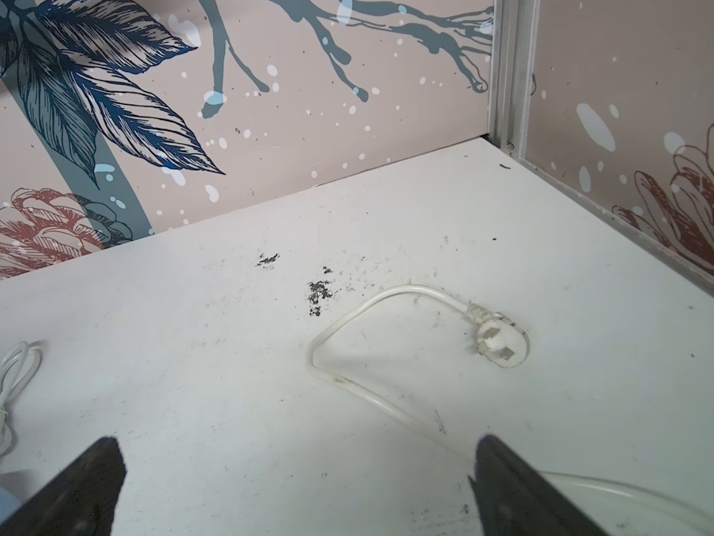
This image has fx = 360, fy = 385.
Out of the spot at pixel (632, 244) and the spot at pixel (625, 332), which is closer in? spot at pixel (625, 332)
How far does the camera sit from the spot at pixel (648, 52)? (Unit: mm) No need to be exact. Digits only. 355
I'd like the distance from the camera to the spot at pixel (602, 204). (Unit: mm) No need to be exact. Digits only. 469
